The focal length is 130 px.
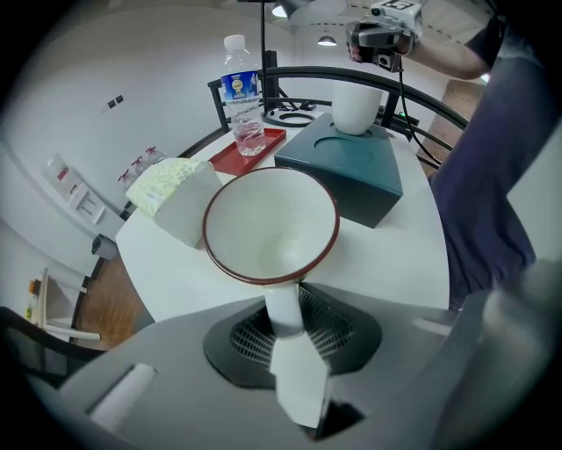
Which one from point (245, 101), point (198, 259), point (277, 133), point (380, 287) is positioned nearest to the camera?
point (380, 287)

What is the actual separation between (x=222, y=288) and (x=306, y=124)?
0.47 m

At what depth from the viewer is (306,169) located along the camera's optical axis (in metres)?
0.14

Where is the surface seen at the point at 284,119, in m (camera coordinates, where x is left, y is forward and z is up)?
(0.000, 0.415, 0.375)

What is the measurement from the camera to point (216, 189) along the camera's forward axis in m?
0.17

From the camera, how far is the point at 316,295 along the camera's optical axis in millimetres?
82

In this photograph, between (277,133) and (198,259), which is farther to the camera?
(277,133)

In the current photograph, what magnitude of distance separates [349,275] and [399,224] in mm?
124

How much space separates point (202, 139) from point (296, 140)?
8.733 feet

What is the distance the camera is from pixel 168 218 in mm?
114

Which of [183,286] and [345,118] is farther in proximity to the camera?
[345,118]

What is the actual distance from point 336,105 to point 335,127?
0.146 ft

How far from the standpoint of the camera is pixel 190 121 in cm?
154.5

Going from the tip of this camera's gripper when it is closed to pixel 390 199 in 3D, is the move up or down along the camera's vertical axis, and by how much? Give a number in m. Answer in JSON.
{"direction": "up", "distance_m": 0.077}

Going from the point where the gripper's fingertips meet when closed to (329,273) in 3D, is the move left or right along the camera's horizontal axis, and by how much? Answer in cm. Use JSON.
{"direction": "right", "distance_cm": 4.3}

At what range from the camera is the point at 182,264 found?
0.15 meters

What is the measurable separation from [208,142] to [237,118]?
260.8 centimetres

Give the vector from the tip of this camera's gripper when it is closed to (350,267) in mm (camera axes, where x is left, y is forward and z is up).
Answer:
(-69, 30, 1)

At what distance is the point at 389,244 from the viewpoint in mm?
151

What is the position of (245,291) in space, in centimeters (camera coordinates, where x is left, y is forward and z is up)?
(4.1, 13.1, -7.4)

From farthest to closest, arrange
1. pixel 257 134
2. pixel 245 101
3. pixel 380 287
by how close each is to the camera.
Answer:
pixel 257 134
pixel 245 101
pixel 380 287

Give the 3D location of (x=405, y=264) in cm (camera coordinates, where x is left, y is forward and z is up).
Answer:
(-15.9, 13.4, -5.5)

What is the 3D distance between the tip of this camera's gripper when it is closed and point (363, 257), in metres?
0.10

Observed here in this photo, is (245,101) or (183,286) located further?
(245,101)

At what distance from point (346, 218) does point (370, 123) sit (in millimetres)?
162

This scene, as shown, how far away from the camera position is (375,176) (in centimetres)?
12.4

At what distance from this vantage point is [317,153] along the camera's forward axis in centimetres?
14.7
